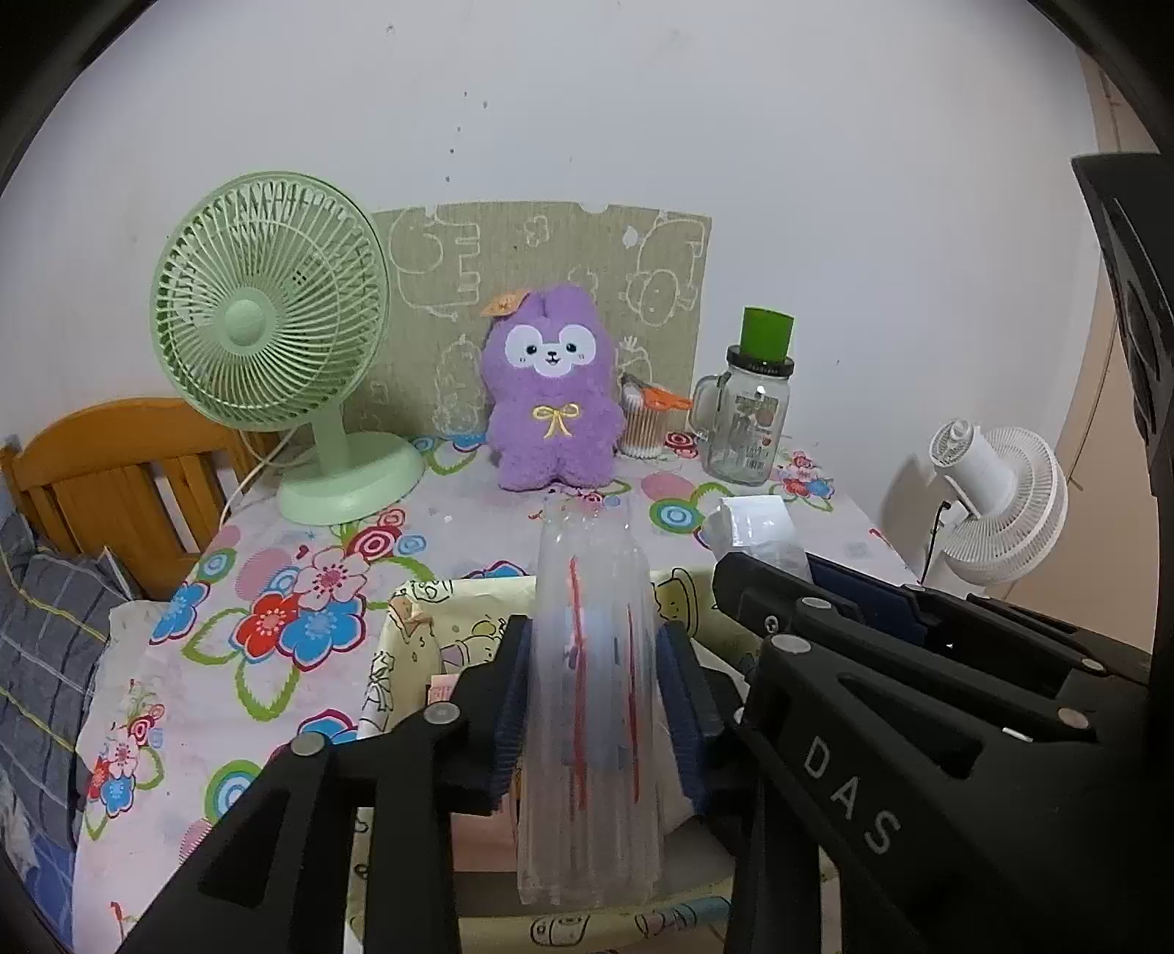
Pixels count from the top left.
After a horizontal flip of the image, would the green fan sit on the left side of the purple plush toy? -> no
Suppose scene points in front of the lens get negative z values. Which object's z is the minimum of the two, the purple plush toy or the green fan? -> the purple plush toy
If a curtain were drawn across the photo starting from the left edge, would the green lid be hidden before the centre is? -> no
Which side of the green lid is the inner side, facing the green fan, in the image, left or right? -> left
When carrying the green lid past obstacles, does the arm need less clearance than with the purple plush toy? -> yes
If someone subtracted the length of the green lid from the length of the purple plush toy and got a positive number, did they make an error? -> no
